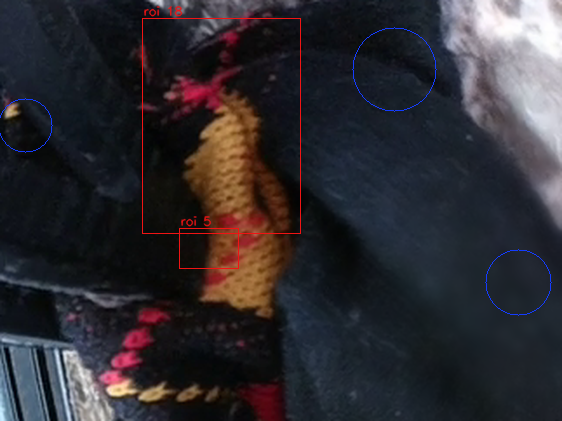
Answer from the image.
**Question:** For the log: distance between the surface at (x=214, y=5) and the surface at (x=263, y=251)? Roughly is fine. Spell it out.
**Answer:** Forty-seven millimetres.

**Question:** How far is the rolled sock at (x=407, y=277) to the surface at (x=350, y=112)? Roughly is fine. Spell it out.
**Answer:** Twenty millimetres.

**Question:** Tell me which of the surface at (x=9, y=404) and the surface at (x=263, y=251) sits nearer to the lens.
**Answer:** The surface at (x=263, y=251).

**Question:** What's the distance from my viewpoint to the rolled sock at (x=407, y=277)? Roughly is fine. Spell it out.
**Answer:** Sixty-nine millimetres.

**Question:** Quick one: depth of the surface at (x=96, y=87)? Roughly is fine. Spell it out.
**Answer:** Sixty-seven millimetres.

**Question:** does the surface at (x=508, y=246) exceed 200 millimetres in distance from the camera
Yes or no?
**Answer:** No.

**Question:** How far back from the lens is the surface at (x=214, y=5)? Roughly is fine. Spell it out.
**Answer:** Ninety-seven millimetres.

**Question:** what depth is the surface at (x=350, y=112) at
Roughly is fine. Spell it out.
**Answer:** Seventy millimetres.

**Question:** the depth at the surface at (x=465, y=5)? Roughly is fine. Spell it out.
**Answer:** Sixty-nine millimetres.

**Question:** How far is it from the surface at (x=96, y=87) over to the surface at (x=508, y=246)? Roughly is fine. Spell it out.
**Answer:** Fifty-one millimetres.

